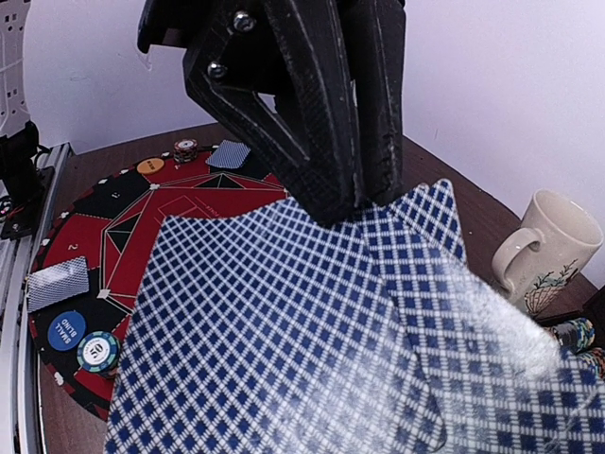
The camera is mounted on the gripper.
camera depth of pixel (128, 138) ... 0.636 m
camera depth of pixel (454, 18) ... 0.483 m
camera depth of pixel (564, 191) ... 0.396 m
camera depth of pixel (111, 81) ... 0.545 m
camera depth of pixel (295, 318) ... 0.064 m
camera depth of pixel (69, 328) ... 0.253 m
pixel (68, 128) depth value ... 0.552 m
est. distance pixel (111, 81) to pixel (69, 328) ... 0.528 m
